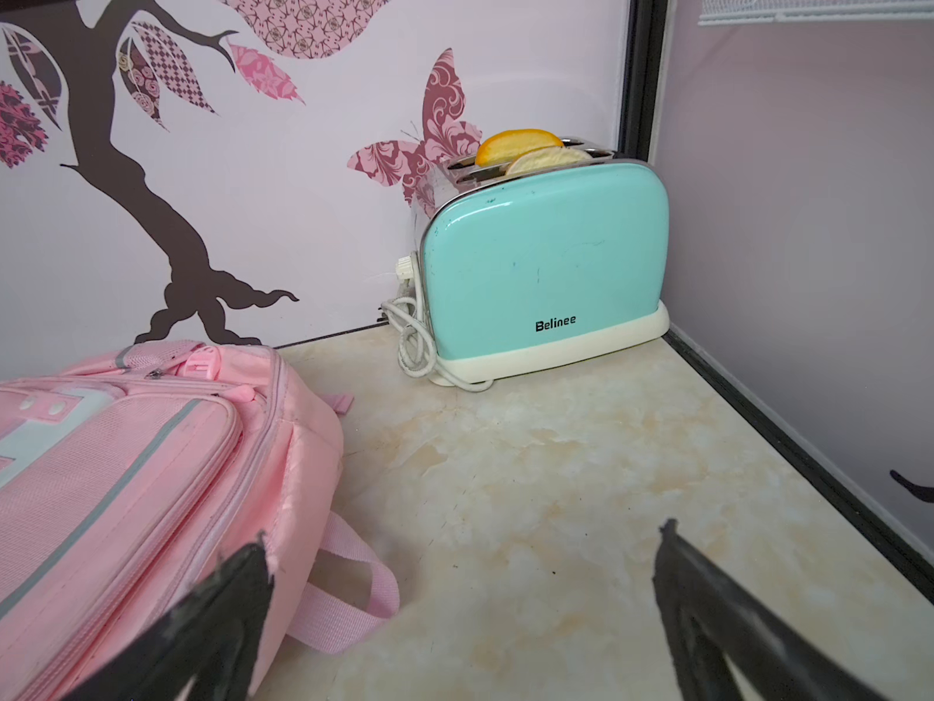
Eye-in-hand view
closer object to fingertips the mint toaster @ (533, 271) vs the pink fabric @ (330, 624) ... pink fabric
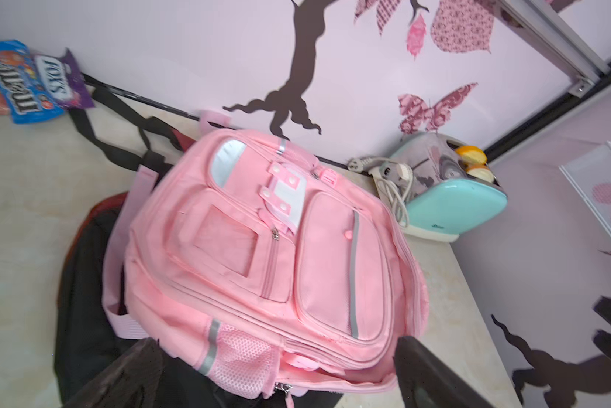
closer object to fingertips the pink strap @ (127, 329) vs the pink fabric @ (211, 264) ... pink fabric
